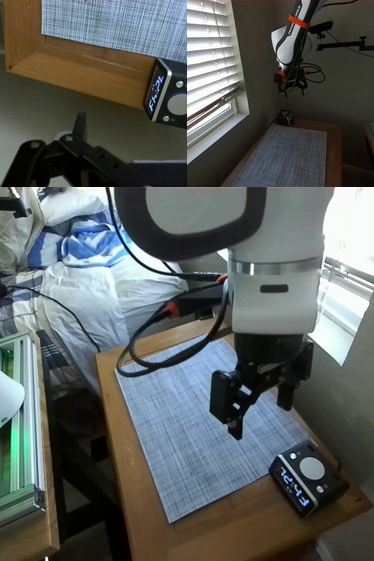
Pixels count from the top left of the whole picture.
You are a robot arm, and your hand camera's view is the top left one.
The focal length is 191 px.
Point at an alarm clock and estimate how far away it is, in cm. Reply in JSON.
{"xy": [179, 96], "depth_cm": 28.8}
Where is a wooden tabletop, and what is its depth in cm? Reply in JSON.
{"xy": [81, 75], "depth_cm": 37.5}
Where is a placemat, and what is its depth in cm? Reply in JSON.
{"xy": [143, 28], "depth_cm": 31.2}
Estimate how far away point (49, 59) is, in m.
0.368
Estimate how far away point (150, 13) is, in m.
0.299
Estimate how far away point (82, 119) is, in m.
0.142
